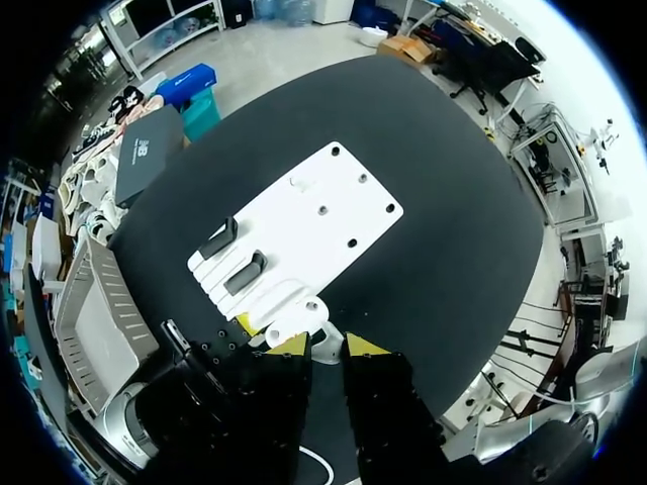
Input: Which of the case at column 302, row 314 and the white board at column 334, row 202 is at the front, depth-wise?
Output: The case
Input: What's the depth of the point at column 175, row 275 in this frame?
Output: Roughly 269 mm
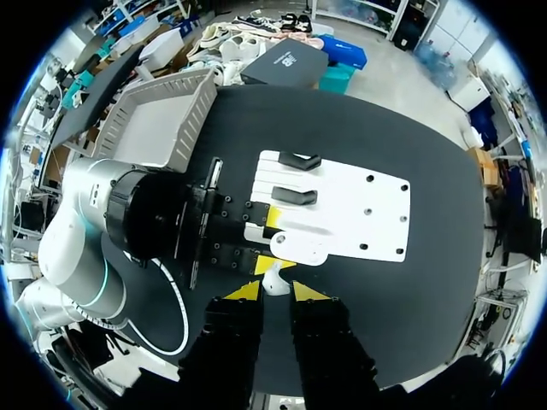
Input: Which of the point at column 152, row 179 and the point at column 133, row 192 is at the front, depth-wise?
Output: The point at column 133, row 192
Input: What's the depth of the case at column 299, row 248 in this frame?
Output: Roughly 148 mm
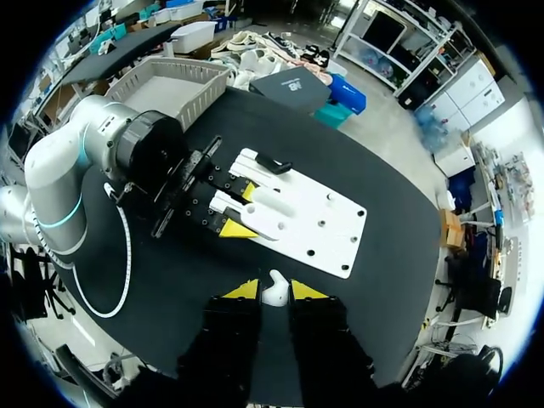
Input: Which of the point at column 183, row 76 and the case at column 264, row 212 is at the front, depth-wise?
Output: The case at column 264, row 212
Input: What's the depth of the point at column 292, row 150 in this frame?
Output: Roughly 375 mm
